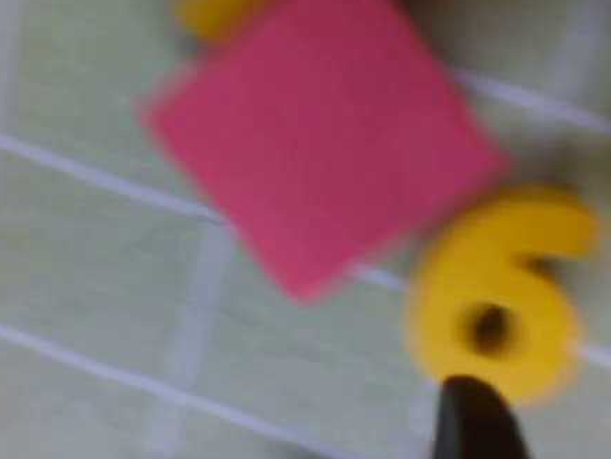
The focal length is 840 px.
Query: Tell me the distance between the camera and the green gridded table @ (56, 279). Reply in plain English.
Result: The distance from the camera to the green gridded table @ (56, 279) is 7.4 inches.
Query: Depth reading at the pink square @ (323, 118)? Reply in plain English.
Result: The distance from the camera to the pink square @ (323, 118) comes out to 5.2 inches.
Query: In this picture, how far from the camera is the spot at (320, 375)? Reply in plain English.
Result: In this image, the depth of the spot at (320, 375) is roughly 7.5 inches.
